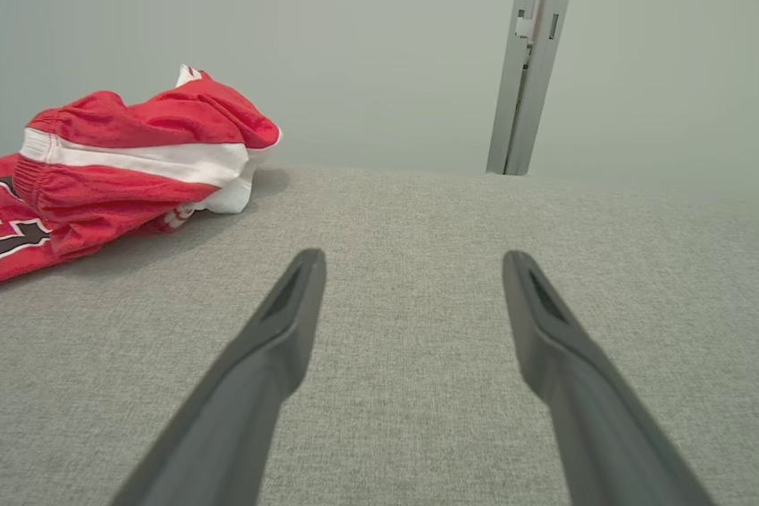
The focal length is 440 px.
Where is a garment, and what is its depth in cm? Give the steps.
Pixel: (116, 168)
Edge pixels: (32, 120), (75, 257)
Apparent size = √((75 - 32)² + (257 - 120)²) = 144 px
Real size ≈ 8.6 cm
Depth = focal length × real size / apparent size = 440 × 8.6 / 144 = 26.3 cm
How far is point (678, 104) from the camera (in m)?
0.71
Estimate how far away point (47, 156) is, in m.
0.25
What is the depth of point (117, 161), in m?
0.27
